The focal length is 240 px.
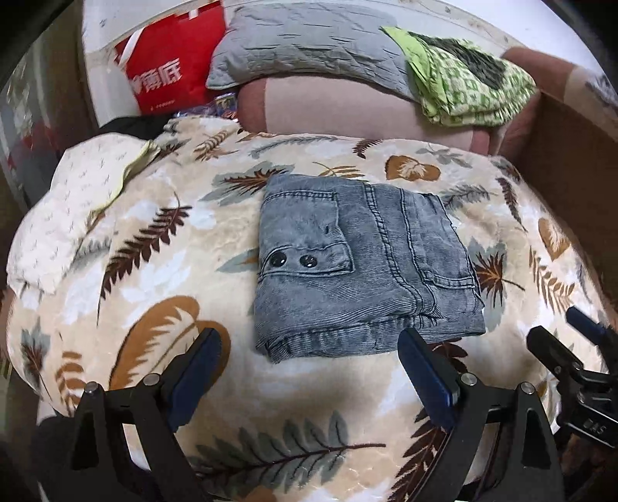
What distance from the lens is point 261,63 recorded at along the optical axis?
44.5 centimetres

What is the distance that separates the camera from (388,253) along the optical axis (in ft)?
0.671

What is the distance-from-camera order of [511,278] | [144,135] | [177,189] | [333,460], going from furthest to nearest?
[144,135]
[177,189]
[511,278]
[333,460]

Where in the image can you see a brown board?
(571, 170)

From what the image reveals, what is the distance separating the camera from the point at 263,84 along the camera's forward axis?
1.646ft

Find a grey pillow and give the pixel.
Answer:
[304, 43]

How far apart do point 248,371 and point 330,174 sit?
0.334 meters

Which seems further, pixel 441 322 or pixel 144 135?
pixel 144 135

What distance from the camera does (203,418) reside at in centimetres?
14.6

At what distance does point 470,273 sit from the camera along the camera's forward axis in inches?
7.82

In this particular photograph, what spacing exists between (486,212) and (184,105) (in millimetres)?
787

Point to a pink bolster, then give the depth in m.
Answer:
(347,112), 0.525 m

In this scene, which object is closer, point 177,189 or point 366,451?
point 366,451

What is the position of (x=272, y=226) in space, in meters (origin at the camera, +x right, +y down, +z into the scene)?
(-0.033, -0.036, 0.215)

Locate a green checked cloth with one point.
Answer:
(467, 81)

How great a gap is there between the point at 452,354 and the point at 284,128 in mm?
629

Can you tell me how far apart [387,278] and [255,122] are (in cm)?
59.5

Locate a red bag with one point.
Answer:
(165, 66)

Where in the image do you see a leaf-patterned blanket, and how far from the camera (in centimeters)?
[162, 247], 26.6 centimeters

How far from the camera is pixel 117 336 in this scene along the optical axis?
17.8 centimetres

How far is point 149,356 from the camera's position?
0.172 m

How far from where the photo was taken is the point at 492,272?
0.814ft

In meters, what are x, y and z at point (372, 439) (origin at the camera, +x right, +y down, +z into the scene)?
(0.049, 0.133, 0.141)
